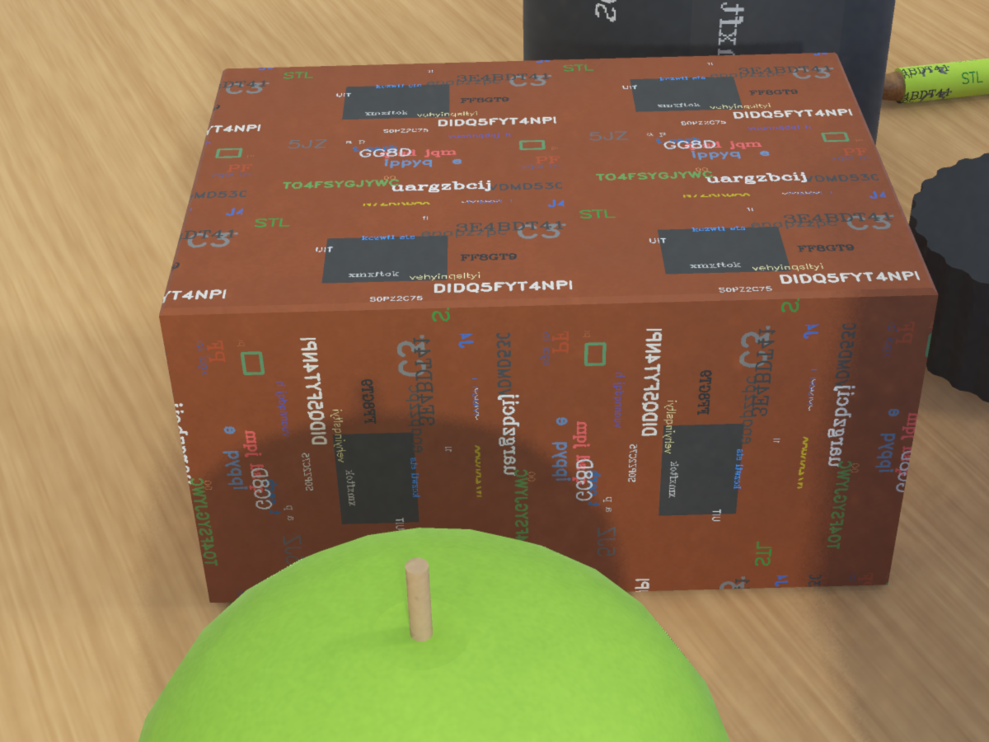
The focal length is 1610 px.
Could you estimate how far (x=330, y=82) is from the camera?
0.30m

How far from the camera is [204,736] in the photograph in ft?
0.58

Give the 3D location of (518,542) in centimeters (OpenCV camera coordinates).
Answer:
(0.3, 2.1, 19.8)

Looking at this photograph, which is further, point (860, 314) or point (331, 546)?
point (331, 546)

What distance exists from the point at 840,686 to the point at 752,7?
14.0 centimetres

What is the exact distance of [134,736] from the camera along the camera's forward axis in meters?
0.26

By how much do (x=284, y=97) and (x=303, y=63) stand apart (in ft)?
0.51

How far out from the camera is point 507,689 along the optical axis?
0.17 metres

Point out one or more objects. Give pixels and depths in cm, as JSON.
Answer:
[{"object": "box", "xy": [550, 318], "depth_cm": 24.4}]

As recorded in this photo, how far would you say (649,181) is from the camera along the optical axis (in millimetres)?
269

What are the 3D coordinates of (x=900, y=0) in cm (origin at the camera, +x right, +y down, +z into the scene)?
(11.9, -10.8, 47.2)

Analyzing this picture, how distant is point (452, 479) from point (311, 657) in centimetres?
8.8

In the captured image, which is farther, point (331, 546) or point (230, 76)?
point (230, 76)

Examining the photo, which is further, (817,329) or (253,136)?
(253,136)

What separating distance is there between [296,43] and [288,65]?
0.55 inches

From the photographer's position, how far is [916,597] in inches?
10.92

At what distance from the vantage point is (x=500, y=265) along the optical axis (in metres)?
0.25

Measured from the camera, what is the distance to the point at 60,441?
12.46 inches
